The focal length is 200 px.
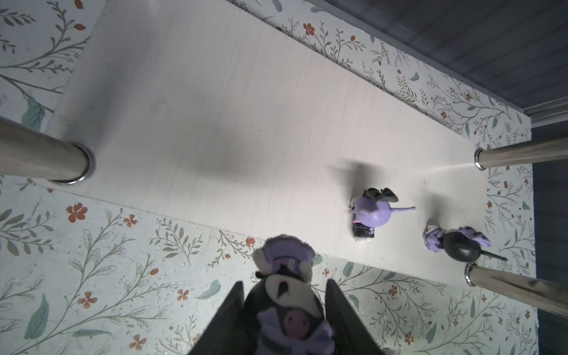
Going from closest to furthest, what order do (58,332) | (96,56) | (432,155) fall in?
1. (96,56)
2. (58,332)
3. (432,155)

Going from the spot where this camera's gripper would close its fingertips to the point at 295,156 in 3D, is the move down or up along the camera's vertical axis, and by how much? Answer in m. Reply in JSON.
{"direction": "up", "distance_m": 0.071}

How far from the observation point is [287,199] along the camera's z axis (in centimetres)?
19.8

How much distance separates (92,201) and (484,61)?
671 mm

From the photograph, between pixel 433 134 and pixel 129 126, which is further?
pixel 433 134

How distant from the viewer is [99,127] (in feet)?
0.50

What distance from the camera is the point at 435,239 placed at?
0.24 meters

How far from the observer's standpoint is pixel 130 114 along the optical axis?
0.16 m

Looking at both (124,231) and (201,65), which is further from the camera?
(124,231)

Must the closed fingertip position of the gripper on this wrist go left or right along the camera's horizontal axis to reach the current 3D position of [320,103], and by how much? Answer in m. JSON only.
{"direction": "right", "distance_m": 0.040}

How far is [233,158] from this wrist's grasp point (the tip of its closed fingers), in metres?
0.12

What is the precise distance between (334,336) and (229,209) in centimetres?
12.6

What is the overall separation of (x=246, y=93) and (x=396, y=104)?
191 mm

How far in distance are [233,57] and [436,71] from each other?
40.4 centimetres

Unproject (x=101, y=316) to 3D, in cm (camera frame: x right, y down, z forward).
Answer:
(-17.8, 12.6, 19.4)

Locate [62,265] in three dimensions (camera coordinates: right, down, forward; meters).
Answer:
(-0.209, 0.077, 0.188)

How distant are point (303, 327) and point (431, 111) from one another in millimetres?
435

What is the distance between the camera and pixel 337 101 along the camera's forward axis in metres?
0.23

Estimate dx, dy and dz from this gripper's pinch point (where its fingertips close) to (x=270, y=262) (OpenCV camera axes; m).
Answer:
(-0.007, -0.008, 0.013)

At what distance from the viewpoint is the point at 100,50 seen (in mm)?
157

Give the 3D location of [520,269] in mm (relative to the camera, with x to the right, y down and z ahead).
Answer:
(501, 182, 423)

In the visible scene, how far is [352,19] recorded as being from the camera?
1.138 feet

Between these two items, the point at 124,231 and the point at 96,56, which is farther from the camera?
the point at 124,231

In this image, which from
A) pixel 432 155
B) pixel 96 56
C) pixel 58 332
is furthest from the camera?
pixel 432 155

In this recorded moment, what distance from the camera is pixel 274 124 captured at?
19.9 centimetres

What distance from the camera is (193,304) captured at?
0.22m

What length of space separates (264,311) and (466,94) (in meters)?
0.55
